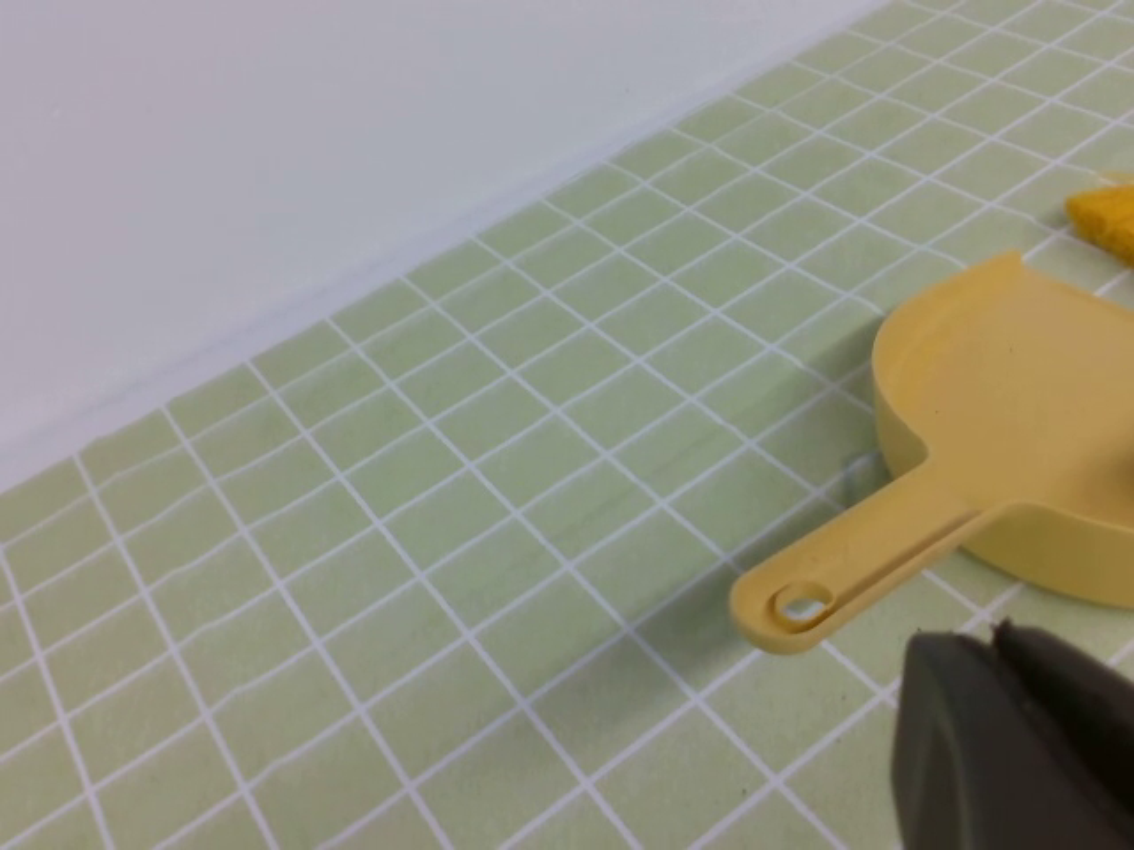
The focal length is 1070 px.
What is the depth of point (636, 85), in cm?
78.1
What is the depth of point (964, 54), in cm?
73.4
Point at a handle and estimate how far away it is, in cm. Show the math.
Location: (808, 588)
Edges: (832, 520), (881, 594)
Size in the image = √((881 - 832)² + (594 - 520)²) = 89 px
Real size ≈ 3.1 cm
Depth = focal length · real size / size in the image = 1070 · 3.1 / 89 = 37.3 cm
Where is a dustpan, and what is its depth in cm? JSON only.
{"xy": [1001, 367], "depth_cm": 48.8}
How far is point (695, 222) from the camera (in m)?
0.658
